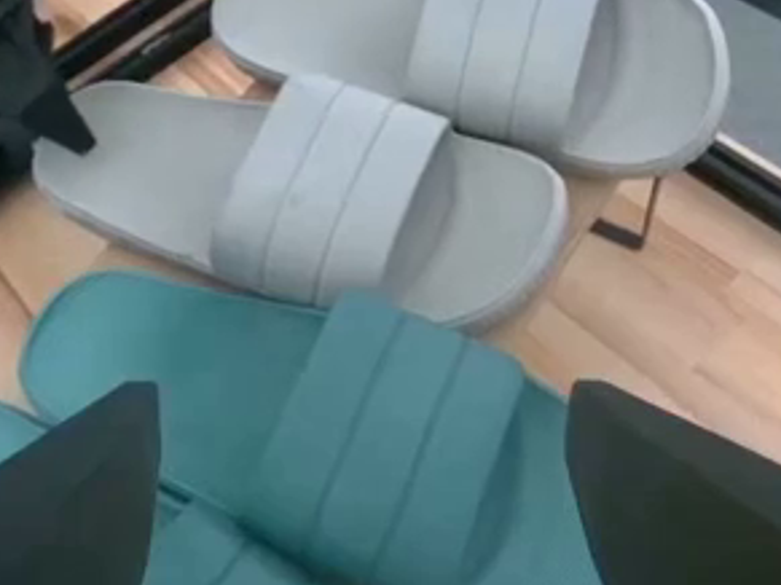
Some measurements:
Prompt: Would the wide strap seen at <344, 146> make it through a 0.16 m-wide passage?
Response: Yes

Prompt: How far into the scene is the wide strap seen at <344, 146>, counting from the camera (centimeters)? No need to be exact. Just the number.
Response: 35

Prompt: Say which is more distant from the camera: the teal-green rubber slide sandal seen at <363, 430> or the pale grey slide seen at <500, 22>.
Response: pale grey slide

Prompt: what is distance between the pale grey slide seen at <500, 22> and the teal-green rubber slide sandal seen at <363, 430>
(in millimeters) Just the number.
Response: 178

